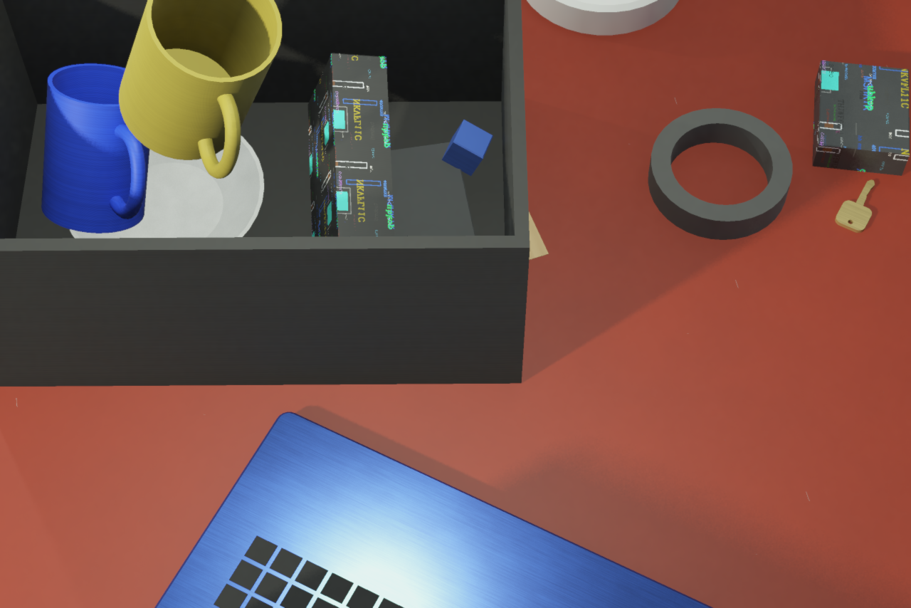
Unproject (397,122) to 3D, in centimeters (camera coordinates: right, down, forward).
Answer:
(-4.5, -14.0, 129.7)

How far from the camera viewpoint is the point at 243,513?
3.644 feet

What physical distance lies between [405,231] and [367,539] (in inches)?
9.12

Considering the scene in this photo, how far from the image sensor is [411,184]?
122.6cm

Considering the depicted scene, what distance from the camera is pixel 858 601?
3.575ft

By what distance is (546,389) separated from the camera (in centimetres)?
117.4

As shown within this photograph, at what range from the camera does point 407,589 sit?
1082 mm

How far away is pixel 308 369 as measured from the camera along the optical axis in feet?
3.802

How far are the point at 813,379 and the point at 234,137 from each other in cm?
43.9

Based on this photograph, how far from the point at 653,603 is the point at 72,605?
0.376 m

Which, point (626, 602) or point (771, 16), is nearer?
point (626, 602)

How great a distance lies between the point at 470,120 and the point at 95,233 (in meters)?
0.304

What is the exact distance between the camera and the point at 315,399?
1.170 metres

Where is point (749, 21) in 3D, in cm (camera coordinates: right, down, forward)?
(23.8, -22.8, 135.5)

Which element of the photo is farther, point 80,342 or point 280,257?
point 80,342

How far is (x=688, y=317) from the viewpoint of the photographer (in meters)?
1.205

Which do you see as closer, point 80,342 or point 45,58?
point 80,342
